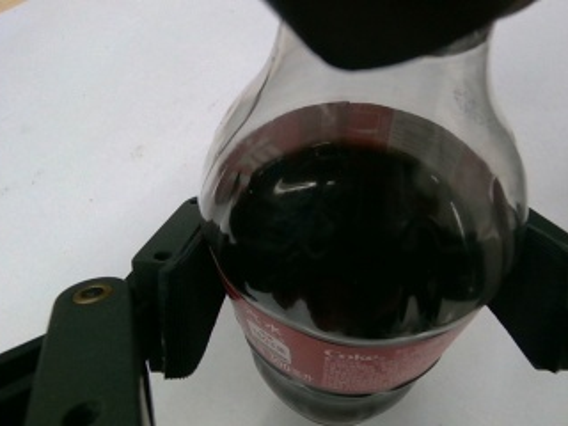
Operator: Estimate the distance from the camera to the small cola bottle at (362,258). Answer in m.
Robot: From where the picture was taken, the small cola bottle at (362,258) is about 0.067 m away.
Operator: Is the spot at pixel (263,36) at less than 0.2 m from the camera?
Robot: nope
Operator: What's the distance from my viewpoint to the spot at pixel (68,323) in m?
Robot: The camera is separated from the spot at pixel (68,323) by 0.066 m.
Operator: Please identify which of the spot at pixel (89,121) and the spot at pixel (245,220) is nearest the camera.
Robot: In the depth comparison of the spot at pixel (89,121) and the spot at pixel (245,220), the closer one is the spot at pixel (245,220).
